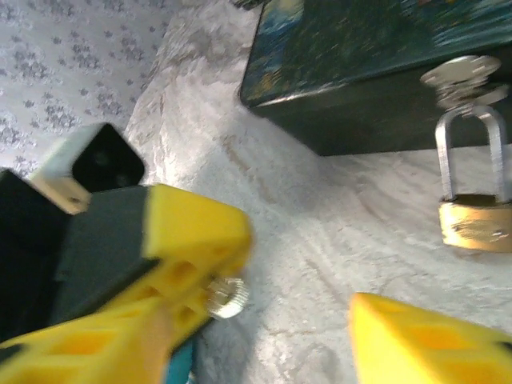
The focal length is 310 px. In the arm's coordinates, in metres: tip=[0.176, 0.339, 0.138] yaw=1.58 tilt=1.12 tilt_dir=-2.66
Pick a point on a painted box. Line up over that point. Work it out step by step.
Painted box: pixel (360, 48)
Going straight down, the gripper lands at: (409, 327)
Error right in the picture ≈ 0.035 m, after correcting for the viewing angle (in raw pixels, the point is left of the landing spot)
Error up in the picture ≈ 0.114 m
Picture right, in the arm's axes = (cos(yaw), sin(yaw)) = (cos(1.58), sin(1.58)) = (-0.009, 1.000)
Picture up, in the arm's axes = (-sin(yaw), cos(yaw)) = (-1.000, -0.009)
Move = error right × picture right + error up × picture up = 0.035 × (-0.009, 1.000) + 0.114 × (-1.000, -0.009) = (-0.114, 0.034) m
New position = tip + move = (0.176, 0.339) + (-0.114, 0.034) = (0.062, 0.373) m
Distance to move = √((-0.114)² + 0.034²) = 0.119 m
Lined up to begin with (within 0.02 m)? 0.119 ≥ 0.02, so no
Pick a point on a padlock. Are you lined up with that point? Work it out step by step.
Padlock: pixel (477, 224)
Going straight down, the gripper lands at: (409, 327)
Error right in the picture ≈ 0.048 m
Error up in the picture ≈ 0.042 m
Picture right, in the arm's axes = (cos(yaw), sin(yaw)) = (cos(1.58), sin(1.58)) = (-0.009, 1.000)
Picture up, in the arm's axes = (-sin(yaw), cos(yaw)) = (-1.000, -0.009)
Move = error right × picture right + error up × picture up = 0.048 × (-0.009, 1.000) + 0.042 × (-1.000, -0.009) = (-0.042, 0.048) m
New position = tip + move = (0.176, 0.339) + (-0.042, 0.048) = (0.134, 0.387) m
Distance to move = √((-0.042)² + 0.048²) = 0.064 m
Lined up (within 0.02 m)? 0.064 ≥ 0.02, so no
